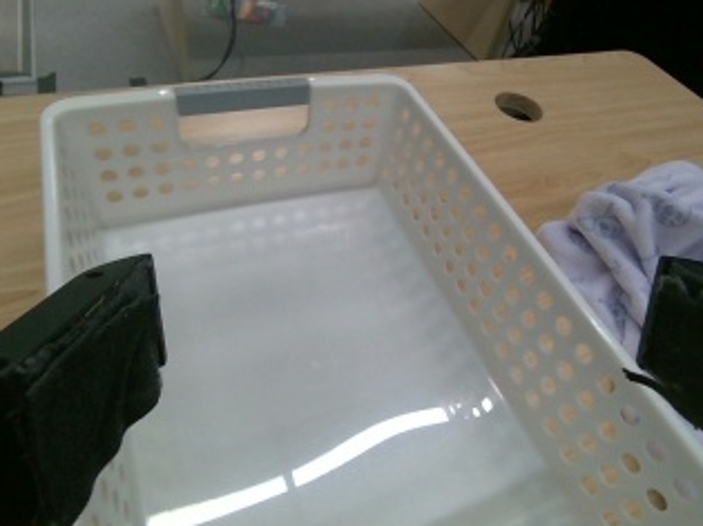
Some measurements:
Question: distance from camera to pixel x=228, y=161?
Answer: 30.3 cm

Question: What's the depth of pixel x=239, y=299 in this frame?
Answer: 27.9 cm

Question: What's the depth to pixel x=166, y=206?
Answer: 30.6 cm

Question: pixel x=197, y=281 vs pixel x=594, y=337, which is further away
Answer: pixel x=197, y=281

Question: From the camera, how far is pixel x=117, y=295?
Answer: 7.5 cm

